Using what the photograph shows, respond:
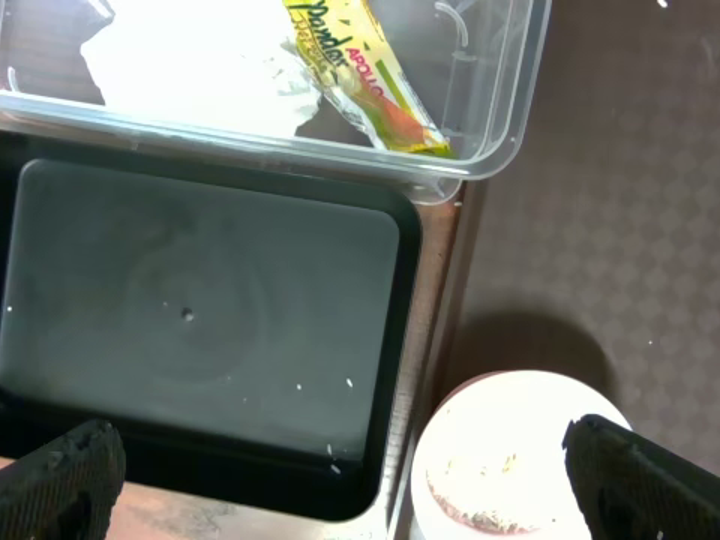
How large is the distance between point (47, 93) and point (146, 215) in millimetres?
102

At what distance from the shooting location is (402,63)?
0.293 meters

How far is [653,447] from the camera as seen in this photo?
77 mm

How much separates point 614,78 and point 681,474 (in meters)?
0.286

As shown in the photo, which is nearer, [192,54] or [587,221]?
[192,54]

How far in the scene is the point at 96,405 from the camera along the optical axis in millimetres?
310

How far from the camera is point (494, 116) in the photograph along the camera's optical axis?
21.8cm

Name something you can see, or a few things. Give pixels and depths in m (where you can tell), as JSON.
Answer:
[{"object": "clear tub", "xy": [494, 90]}, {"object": "yellow-green wrapper", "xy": [359, 75], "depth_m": 0.276}, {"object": "crumpled tissue", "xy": [201, 68], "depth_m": 0.267}, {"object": "black tray", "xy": [201, 314], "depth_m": 0.305}]

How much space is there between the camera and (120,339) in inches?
12.11

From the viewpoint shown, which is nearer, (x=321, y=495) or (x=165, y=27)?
(x=165, y=27)

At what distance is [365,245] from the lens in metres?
0.301

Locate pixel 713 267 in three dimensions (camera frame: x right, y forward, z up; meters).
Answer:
(0.209, 0.295, 0.001)

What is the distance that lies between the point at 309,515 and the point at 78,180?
9.85 inches

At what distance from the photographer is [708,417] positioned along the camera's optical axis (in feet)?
0.977

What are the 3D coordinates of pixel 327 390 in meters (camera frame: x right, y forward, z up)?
(-0.021, 0.305, -0.076)

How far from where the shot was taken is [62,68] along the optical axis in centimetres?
30.1

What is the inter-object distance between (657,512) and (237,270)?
0.265 meters
